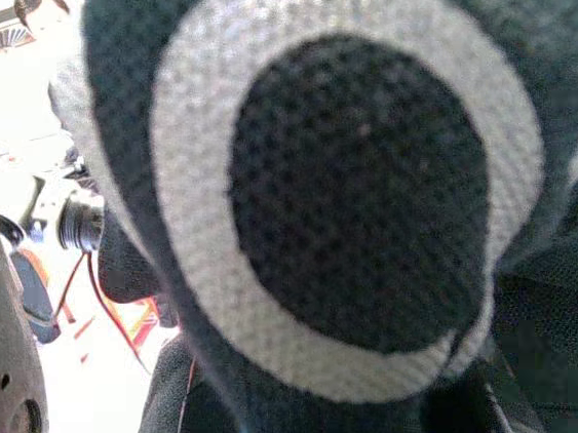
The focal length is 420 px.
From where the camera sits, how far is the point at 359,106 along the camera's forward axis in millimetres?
55

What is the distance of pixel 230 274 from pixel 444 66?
4.2 cm

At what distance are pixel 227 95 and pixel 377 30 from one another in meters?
0.02

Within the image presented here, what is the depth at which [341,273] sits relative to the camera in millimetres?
60

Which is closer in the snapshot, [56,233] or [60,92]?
[60,92]

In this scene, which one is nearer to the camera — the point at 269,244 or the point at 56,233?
the point at 269,244

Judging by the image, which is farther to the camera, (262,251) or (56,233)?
(56,233)

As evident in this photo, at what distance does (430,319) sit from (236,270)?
31mm

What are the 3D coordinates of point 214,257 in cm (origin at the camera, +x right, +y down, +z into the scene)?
(-1.1, 0.6, 6.2)

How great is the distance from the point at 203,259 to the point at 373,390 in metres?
0.03

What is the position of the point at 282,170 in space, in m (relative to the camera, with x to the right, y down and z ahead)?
(-0.001, -0.006, 0.057)

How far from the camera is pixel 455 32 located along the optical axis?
0.05 meters

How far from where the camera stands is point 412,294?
62 mm

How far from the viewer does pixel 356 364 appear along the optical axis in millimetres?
64

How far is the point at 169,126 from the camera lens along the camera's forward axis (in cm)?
5.6

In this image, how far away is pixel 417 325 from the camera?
63mm

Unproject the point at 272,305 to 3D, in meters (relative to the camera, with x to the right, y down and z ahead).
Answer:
(-0.003, 0.013, 0.063)

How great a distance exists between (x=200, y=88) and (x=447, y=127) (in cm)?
3.4

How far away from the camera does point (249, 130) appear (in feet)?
0.18

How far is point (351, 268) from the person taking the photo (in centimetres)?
6.0
